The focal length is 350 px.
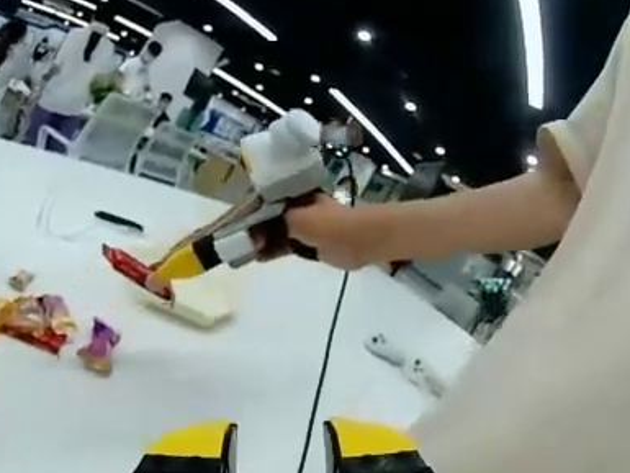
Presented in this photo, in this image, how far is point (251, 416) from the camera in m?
0.373

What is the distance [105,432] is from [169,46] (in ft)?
20.494

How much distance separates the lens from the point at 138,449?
0.239 metres

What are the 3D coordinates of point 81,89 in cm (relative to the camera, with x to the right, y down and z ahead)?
(-155.8, -105.4, 182.7)

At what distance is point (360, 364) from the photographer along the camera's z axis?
686 millimetres

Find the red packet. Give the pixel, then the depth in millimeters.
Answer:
[130, 264], 298 millimeters

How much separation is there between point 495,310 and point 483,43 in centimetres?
378.8

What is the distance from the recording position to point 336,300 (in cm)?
103.2

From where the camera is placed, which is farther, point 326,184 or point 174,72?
point 174,72

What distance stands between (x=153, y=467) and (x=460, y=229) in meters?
0.304

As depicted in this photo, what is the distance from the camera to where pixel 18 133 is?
73.47 inches

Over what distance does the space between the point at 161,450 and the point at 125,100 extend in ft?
6.260

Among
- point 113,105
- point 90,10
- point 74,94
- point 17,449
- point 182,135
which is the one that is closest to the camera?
point 17,449

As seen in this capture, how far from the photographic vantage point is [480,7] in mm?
2239

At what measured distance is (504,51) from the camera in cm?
259.8

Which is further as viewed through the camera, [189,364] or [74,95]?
[74,95]

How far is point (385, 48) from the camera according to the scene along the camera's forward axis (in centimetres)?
366.5

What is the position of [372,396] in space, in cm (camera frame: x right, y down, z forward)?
(11.0, 28.7, 57.7)

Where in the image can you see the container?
(197, 301)
